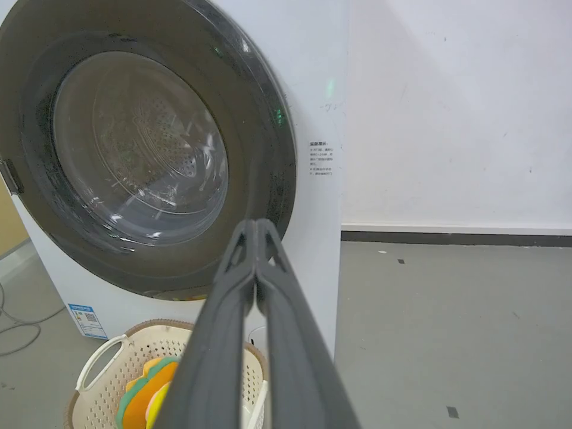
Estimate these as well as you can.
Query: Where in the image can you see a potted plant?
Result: Potted plant not found
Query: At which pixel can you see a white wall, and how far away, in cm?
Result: (466, 120), 81.5 cm
